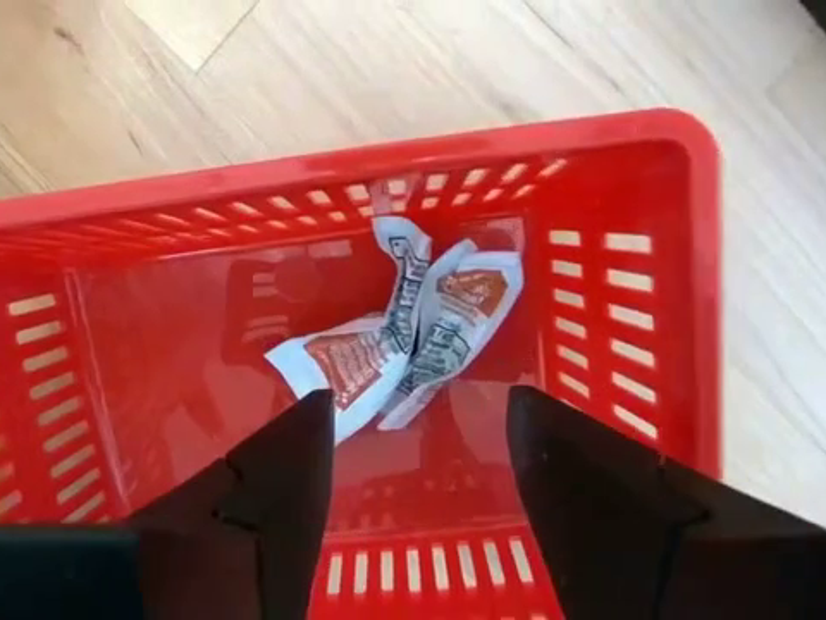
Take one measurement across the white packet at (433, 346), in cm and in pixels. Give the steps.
Real size: about 5.4 cm
Edges: (379, 426), (500, 252)
Size in the image = sqrt((500 - 379)^2 + (426 - 252)^2) = 212 px
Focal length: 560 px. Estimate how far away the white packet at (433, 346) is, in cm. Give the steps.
Depth = focal length * real size / size in the image = 560 * 5.4 / 212 = 14.3 cm
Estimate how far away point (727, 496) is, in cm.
6.3
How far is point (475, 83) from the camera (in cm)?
14.0
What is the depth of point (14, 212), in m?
0.091
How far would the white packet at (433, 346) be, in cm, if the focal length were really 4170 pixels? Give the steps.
Depth = focal length * real size / size in the image = 4170 * 5.4 / 212 = 106.2 cm
